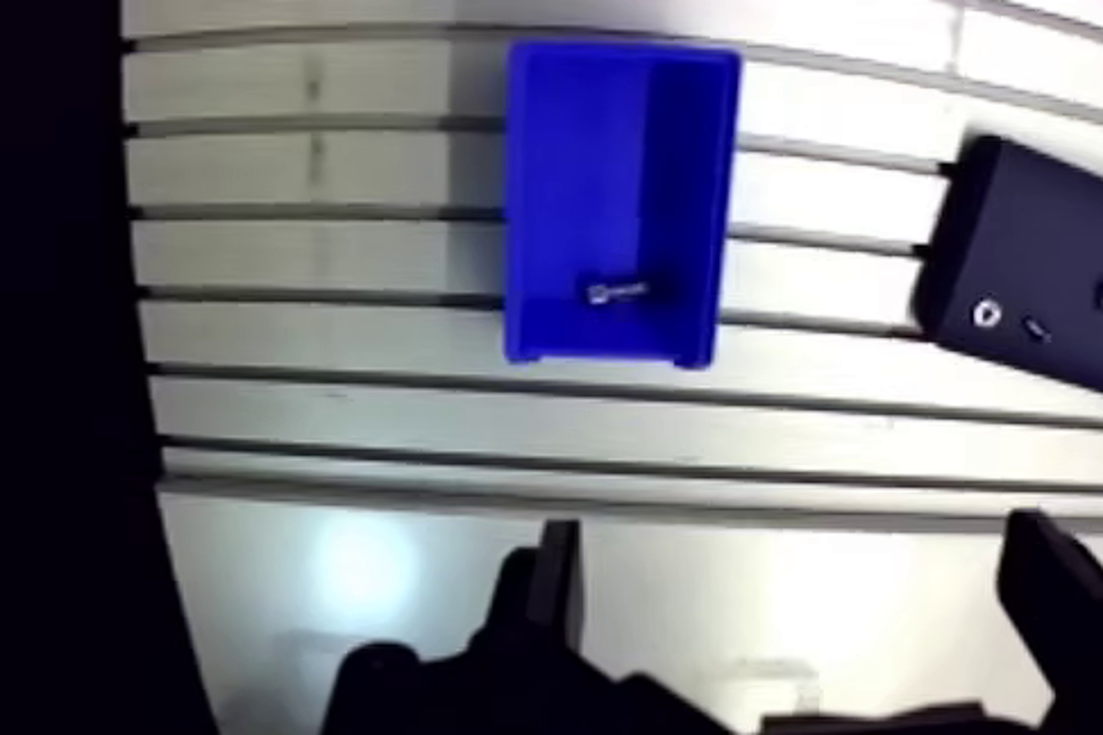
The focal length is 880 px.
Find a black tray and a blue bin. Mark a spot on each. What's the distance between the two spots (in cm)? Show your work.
Black tray: at (1079, 273), depth ~ 47.8 cm
Blue bin: at (613, 139), depth ~ 43.8 cm
Offset in the image plane ~ 28.7 cm
Depth offset = 47.8 - 43.8 = 4.0 cm
Straight-line distance = sqrt(offset in the image plane**2 + depth offset**2) = sqrt(28.7**2 + 4.0**2) = 29.0 cm
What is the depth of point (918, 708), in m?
0.621
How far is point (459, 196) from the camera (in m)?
0.450
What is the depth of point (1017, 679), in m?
0.617
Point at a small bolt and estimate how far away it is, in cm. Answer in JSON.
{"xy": [622, 286], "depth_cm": 46.8}
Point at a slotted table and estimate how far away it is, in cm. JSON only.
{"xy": [591, 454], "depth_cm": 52.2}
